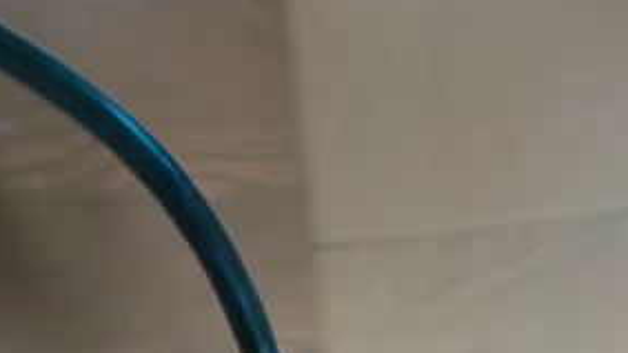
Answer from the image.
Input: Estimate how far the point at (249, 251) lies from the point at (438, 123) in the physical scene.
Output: around 27.0 centimetres
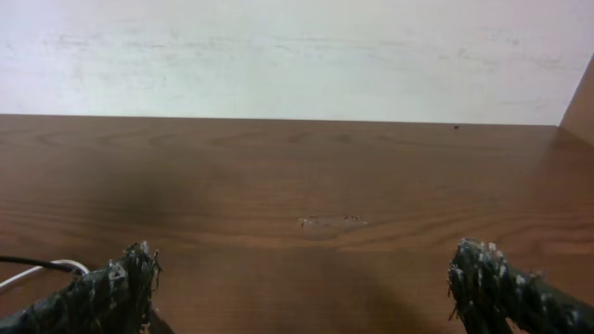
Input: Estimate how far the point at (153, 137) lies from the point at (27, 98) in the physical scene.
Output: around 29.2 centimetres
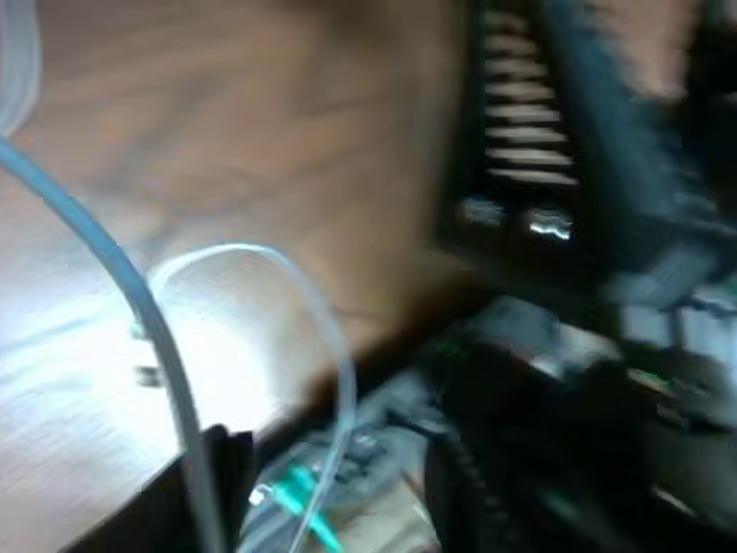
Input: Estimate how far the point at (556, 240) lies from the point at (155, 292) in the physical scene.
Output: around 20.1 centimetres
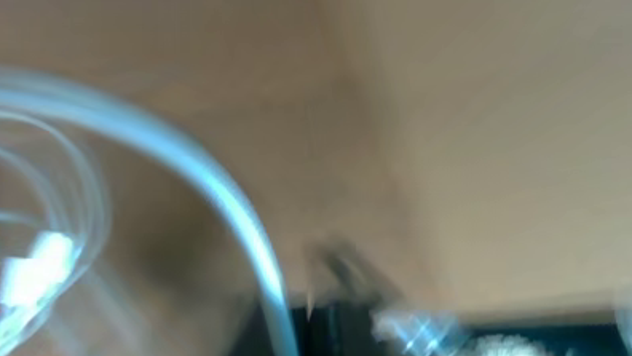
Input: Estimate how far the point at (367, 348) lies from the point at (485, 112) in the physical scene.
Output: around 82.5 centimetres
